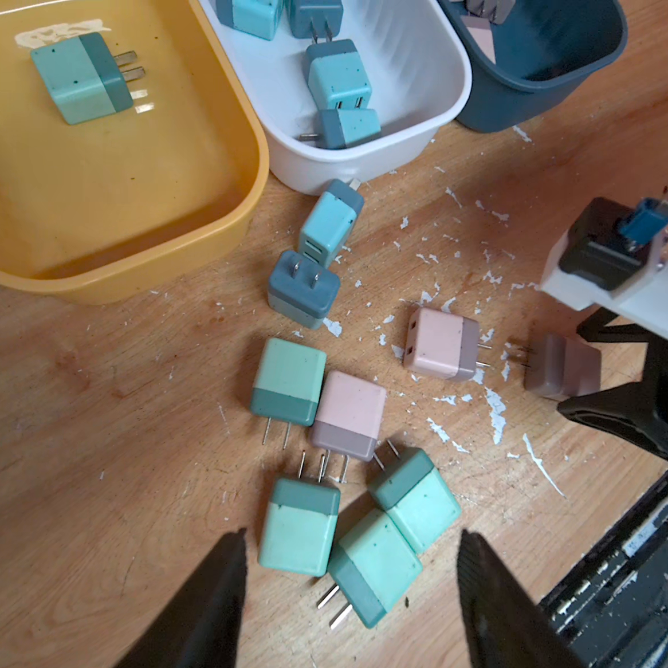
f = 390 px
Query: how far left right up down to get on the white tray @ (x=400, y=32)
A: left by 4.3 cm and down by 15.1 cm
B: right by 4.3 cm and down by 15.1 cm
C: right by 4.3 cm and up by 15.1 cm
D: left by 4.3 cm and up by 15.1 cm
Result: C: right by 4.3 cm and up by 15.1 cm
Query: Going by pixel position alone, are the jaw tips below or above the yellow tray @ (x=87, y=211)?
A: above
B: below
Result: B: below
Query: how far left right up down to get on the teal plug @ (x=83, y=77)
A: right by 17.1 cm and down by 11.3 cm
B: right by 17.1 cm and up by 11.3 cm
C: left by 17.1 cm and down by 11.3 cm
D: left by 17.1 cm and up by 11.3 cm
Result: D: left by 17.1 cm and up by 11.3 cm
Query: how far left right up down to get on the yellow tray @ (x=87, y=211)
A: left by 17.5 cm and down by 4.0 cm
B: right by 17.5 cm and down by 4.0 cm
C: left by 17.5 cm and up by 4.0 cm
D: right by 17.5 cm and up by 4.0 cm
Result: C: left by 17.5 cm and up by 4.0 cm
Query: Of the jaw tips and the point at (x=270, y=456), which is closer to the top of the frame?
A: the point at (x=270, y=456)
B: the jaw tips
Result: A: the point at (x=270, y=456)
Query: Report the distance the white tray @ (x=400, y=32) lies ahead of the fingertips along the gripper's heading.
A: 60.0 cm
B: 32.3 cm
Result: B: 32.3 cm
